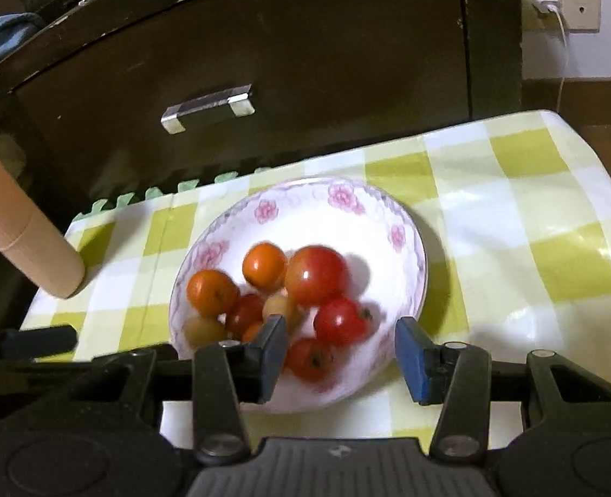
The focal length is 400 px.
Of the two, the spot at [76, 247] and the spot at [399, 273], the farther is the spot at [76, 247].
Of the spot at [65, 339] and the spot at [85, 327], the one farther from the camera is the spot at [85, 327].
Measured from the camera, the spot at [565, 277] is 225 millimetres away.
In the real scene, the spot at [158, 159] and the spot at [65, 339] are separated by 237 millimetres, point to point.
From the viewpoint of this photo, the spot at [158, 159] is 402 millimetres away.
